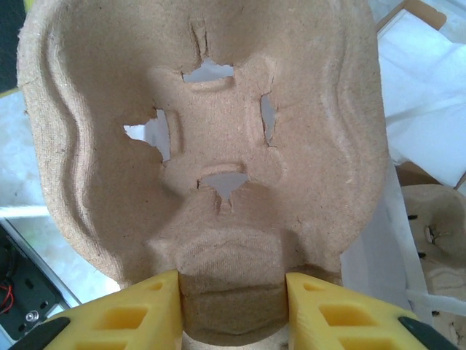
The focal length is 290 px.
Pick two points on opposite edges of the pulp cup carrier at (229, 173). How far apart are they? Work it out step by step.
Actual span ~ 10.2 cm
Endpoints: (41, 173), (385, 173)
Span in pixels = 385 - 41 = 344 px
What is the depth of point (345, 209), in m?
0.10
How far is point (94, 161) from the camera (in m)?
0.08
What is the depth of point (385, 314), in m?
0.06
